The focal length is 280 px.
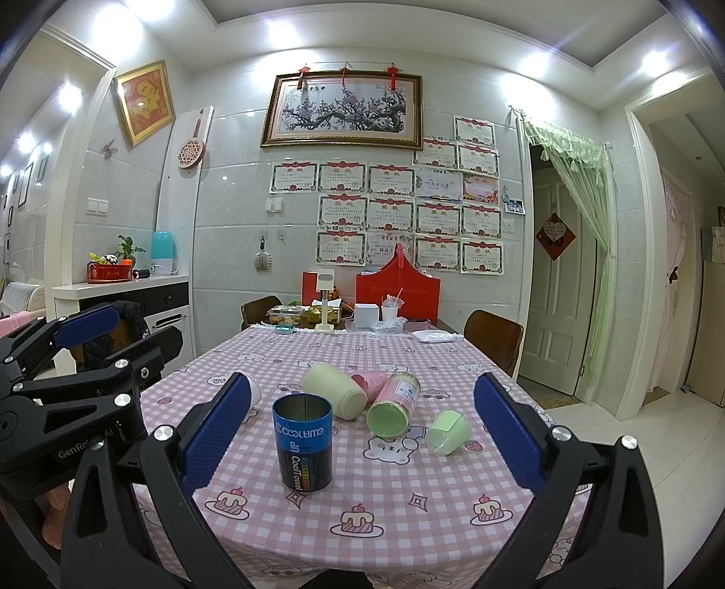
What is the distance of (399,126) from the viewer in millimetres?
1416

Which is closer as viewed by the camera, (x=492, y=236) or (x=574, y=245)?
(x=492, y=236)

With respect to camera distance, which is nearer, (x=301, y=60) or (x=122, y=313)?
(x=122, y=313)

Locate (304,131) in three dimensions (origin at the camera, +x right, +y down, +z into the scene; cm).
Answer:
(-33.0, -97.6, 143.0)

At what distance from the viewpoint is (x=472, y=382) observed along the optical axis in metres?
0.61

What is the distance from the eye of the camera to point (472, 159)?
4.723 feet

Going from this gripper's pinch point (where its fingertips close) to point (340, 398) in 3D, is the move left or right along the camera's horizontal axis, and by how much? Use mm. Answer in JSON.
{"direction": "left", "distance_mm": 32}

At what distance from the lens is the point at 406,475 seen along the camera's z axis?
0.31 meters

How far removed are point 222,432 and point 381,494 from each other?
27.8cm

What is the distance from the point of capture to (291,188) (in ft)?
4.88

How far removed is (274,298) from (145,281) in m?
0.72

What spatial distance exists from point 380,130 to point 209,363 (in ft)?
4.83

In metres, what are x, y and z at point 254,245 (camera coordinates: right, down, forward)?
(-0.615, -0.293, 1.528)

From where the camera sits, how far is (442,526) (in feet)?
0.70

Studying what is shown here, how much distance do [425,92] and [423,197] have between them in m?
0.74

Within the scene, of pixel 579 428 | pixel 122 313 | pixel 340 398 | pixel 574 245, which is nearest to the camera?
pixel 340 398

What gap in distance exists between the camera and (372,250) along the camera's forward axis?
1519mm

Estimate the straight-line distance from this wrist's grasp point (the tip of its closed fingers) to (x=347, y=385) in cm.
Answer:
33.4

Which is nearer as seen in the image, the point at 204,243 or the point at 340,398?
the point at 340,398

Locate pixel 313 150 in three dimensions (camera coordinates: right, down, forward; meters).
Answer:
(-0.274, -0.848, 1.457)

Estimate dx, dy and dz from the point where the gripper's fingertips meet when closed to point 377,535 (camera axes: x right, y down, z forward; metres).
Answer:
(0.016, 0.207, 0.079)

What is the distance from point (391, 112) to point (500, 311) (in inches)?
53.72

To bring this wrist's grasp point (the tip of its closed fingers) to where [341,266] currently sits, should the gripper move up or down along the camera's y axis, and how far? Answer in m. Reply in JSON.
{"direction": "up", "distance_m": 0.202}

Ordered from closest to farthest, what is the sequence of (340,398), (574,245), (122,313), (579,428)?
(340,398)
(122,313)
(579,428)
(574,245)

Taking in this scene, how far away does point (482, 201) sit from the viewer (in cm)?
146.9

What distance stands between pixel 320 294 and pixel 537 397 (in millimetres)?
1930

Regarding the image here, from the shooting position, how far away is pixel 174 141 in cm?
141.9
